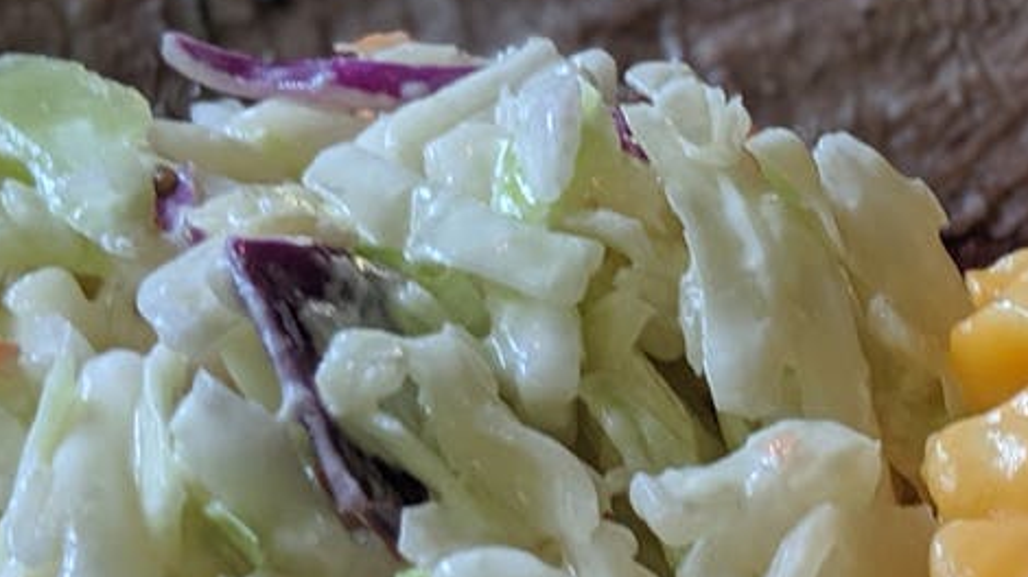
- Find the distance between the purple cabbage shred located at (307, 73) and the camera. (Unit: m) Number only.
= 0.251
